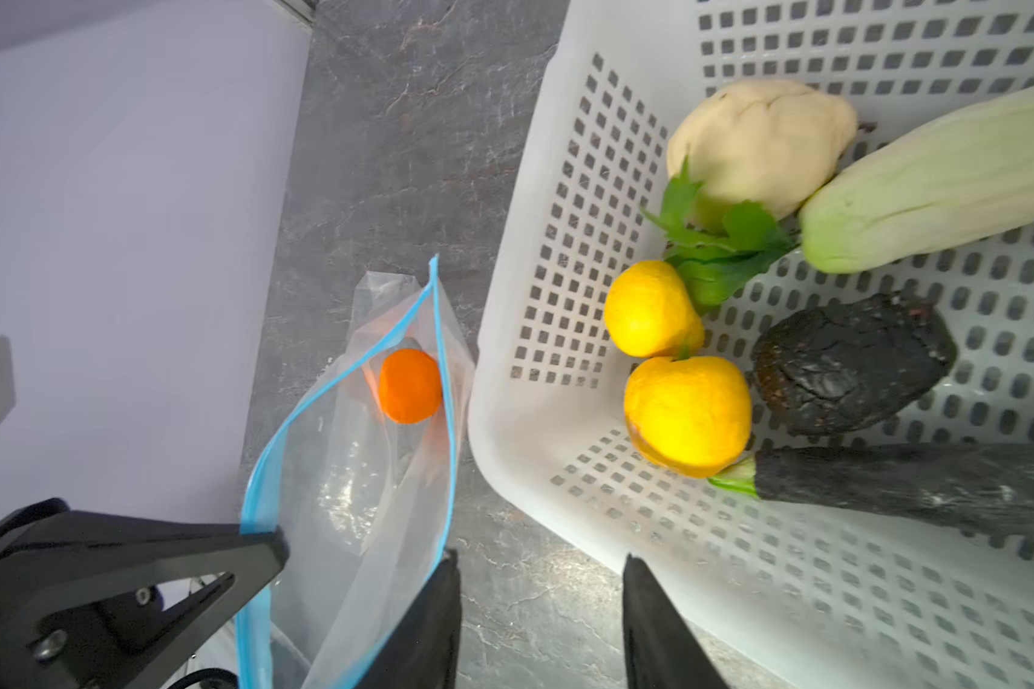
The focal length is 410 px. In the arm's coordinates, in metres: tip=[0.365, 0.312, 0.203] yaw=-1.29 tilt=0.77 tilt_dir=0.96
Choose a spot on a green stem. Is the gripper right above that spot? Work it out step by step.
Green stem: pixel (737, 477)
Going straight down, the gripper lands at: (681, 473)
Gap right in the image ~ 0.028 m
Gap up in the image ~ 0.000 m
Image right, in the arm's axes = (cos(yaw), sin(yaw)) = (cos(-1.29), sin(-1.29)) = (0.277, -0.961)
Image up, in the arm's axes = (-sin(yaw), cos(yaw)) = (0.961, 0.277)
Move = gap right * image right + gap up * image up = 0.028 * (0.277, -0.961) + 0.000 * (0.961, 0.277) = (0.008, -0.027) m
Goal = tip + move = (0.365, 0.312) + (0.008, -0.027) = (0.373, 0.285) m
Distance to move = sqrt(0.008**2 + (-0.027)**2) = 0.028 m
Lined up (within 0.02 m)? 0.028 >= 0.02, so no
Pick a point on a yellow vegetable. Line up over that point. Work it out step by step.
Yellow vegetable: pixel (685, 401)
Going straight down, the gripper lands at: (681, 473)
Gap right in the image ~ 0.011 m
Gap up in the image ~ 0.037 m
Image right, in the arm's axes = (cos(yaw), sin(yaw)) = (cos(-1.29), sin(-1.29)) = (0.277, -0.961)
Image up, in the arm's axes = (-sin(yaw), cos(yaw)) = (0.961, 0.277)
Move = gap right * image right + gap up * image up = 0.011 * (0.277, -0.961) + 0.037 * (0.961, 0.277) = (0.039, 0.000) m
Goal = tip + move = (0.365, 0.312) + (0.039, 0.000) = (0.404, 0.312) m
Distance to move = sqrt(0.039**2 + 0.000**2) = 0.039 m
Already lined up (within 0.02 m)? 0.039 >= 0.02, so no
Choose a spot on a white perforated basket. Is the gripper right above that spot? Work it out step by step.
White perforated basket: pixel (918, 623)
Going straight down, the gripper lands at: (681, 473)
Gap right in the image ~ 0.090 m
Gap up in the image ~ -0.042 m
Image right, in the arm's axes = (cos(yaw), sin(yaw)) = (cos(-1.29), sin(-1.29)) = (0.277, -0.961)
Image up, in the arm's axes = (-sin(yaw), cos(yaw)) = (0.961, 0.277)
Move = gap right * image right + gap up * image up = 0.090 * (0.277, -0.961) + (-0.042) * (0.961, 0.277) = (-0.015, -0.098) m
Goal = tip + move = (0.365, 0.312) + (-0.015, -0.098) = (0.350, 0.214) m
Distance to move = sqrt((-0.015)**2 + (-0.098)**2) = 0.099 m
Lined up (within 0.02 m)? 0.099 >= 0.02, so no
